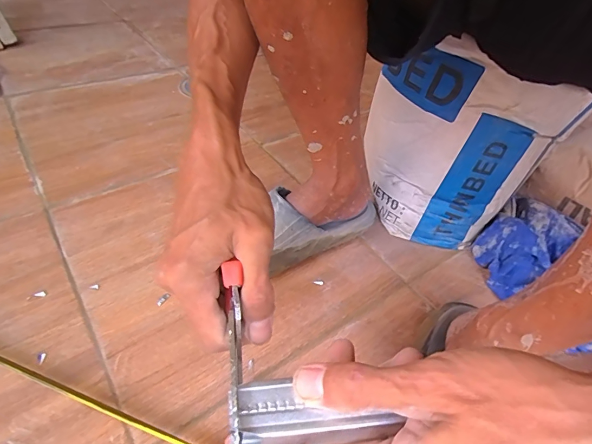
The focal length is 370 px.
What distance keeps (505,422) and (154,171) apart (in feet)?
2.036

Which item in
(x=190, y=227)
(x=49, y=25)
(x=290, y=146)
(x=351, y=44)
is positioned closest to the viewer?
(x=190, y=227)

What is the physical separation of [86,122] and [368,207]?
1.925 ft

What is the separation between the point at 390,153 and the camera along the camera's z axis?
1.891 ft

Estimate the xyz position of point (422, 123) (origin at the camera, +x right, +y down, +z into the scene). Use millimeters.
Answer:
(174, -137, 524)

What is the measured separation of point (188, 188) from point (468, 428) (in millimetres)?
204

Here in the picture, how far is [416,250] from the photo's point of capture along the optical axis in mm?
603

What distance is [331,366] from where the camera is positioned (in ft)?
0.638

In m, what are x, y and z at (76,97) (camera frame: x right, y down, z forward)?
(-0.487, -0.277, 0.786)

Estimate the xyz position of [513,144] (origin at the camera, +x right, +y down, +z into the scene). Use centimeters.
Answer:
(27.8, -10.0, 49.5)

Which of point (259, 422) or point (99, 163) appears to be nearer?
point (259, 422)

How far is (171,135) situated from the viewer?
2.392 feet

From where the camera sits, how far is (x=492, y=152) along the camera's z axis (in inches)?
19.72

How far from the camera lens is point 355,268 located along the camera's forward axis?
0.557 meters

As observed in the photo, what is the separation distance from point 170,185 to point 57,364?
330mm

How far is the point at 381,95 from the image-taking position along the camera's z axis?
0.568m

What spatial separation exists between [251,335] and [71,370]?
0.924ft

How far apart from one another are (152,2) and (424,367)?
59.92 inches

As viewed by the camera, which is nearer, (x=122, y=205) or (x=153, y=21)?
(x=122, y=205)

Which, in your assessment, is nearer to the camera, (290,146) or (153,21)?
(290,146)

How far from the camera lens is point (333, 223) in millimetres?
556

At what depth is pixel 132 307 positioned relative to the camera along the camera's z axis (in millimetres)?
456

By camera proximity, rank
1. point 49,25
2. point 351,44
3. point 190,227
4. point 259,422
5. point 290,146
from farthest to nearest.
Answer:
point 49,25 → point 290,146 → point 351,44 → point 190,227 → point 259,422
